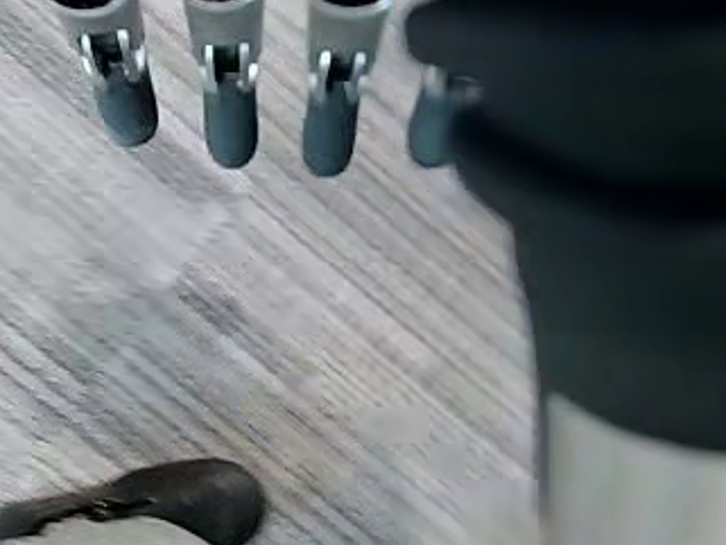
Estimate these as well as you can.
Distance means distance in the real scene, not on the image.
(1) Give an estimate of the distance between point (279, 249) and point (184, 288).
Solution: 6.9 cm.
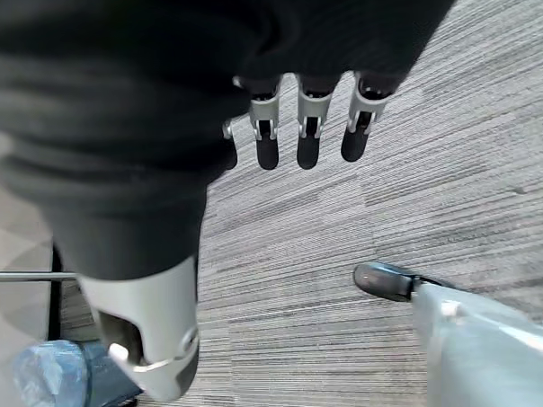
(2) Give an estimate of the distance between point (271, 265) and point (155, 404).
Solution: 61.2 cm.
